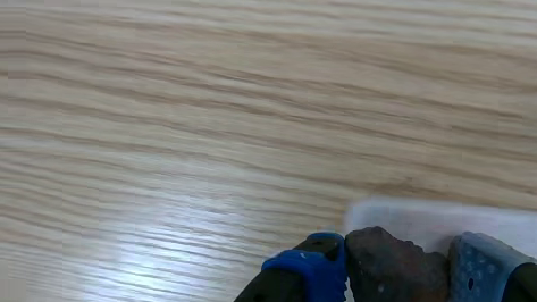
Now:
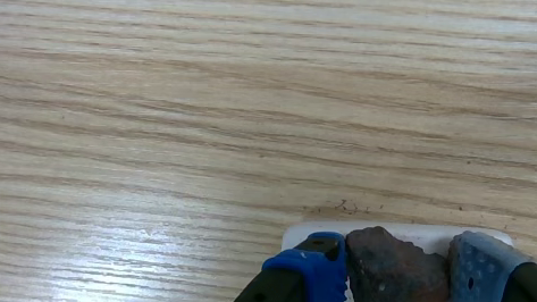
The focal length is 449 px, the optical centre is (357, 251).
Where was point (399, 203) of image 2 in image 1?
[466, 183]
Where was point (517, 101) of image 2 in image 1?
out of view
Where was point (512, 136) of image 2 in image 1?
out of view
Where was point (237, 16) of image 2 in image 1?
out of view
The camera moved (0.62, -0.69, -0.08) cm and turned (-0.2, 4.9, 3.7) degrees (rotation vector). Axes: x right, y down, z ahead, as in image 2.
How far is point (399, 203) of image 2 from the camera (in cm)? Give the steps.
In image 1: (466, 183)
Lens distortion: small
Corrected for the turn = (466, 183) rotated by (0.2, -4.9, -3.7) degrees = (422, 177)
Shift in y = 177 - 203 = -26 px
Pixels from centre = 177 - 251 = -74 px
Depth = (focal length * move down - pixels from centre * move ahead) / shift = (449 * (-0.69) - (-74) * (-0.08)) / (-26) = (-309.81 - 5.92) / (-26) = -315.73 / (-26) = 12.1 cm
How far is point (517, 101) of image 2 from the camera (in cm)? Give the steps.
In image 1: out of view, so can't triangulate
Estimated depth ~ 10.8 cm
